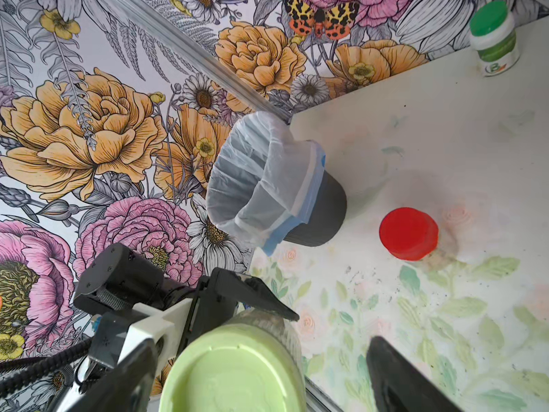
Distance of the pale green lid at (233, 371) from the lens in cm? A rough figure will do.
Approx. 13 cm
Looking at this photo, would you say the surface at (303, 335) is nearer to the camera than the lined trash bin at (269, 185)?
No
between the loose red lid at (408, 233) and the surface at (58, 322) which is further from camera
The surface at (58, 322)
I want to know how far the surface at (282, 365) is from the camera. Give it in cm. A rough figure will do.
Approx. 12 cm
